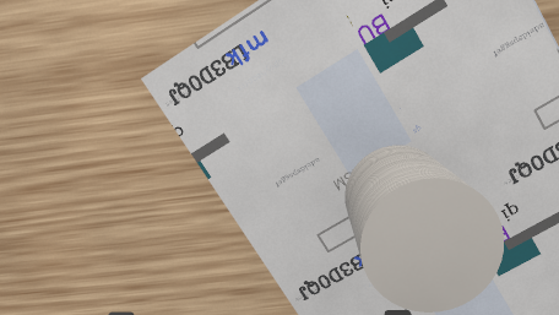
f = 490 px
Tell which is farther away: the cylinder @ (422, 231) or the book @ (448, 96).
the book

From where this photo was taken, how far away is the point at (302, 255)? Use cm.
about 18.3 cm

Report the depth value at the point at (175, 41). Use cm.
about 19.1 cm

How much distance separates the camera from the point at (418, 45)? Use cm.
about 16.7 cm

The point at (472, 124) is how far from the camera? Use cm.
about 17.1 cm

Tell me how far into the scene the point at (557, 80) sits, measured from the camera. Use cm.
about 16.7 cm

Depth reading at the point at (146, 77)? Use cm.
about 17.3 cm

Distance between the point at (302, 255) and the book @ (448, 96) please
Use cm.
about 7.7 cm

